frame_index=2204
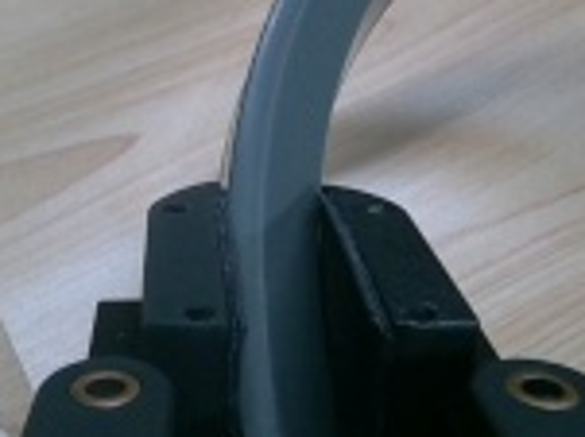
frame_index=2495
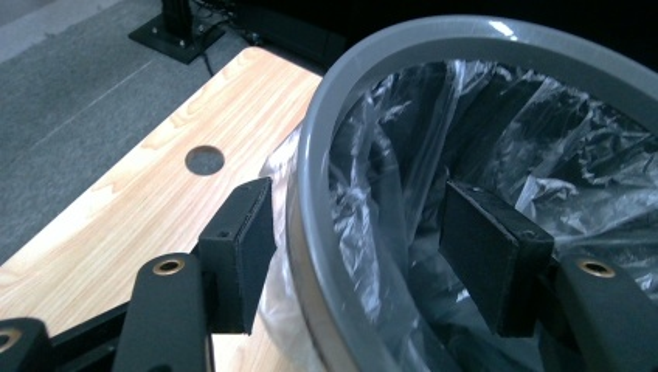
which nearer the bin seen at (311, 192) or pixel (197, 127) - the bin seen at (311, 192)
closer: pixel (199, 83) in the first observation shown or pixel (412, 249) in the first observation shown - pixel (412, 249) in the first observation shown
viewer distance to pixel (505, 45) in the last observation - 21 centimeters
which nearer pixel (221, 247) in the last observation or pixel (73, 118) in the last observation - pixel (221, 247) in the last observation
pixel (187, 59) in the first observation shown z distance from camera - 22 centimeters
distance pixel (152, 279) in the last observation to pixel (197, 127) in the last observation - 45 centimeters
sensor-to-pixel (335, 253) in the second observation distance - 12 centimeters
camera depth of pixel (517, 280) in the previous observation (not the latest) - 22 centimeters
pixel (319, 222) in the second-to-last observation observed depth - 10 centimeters
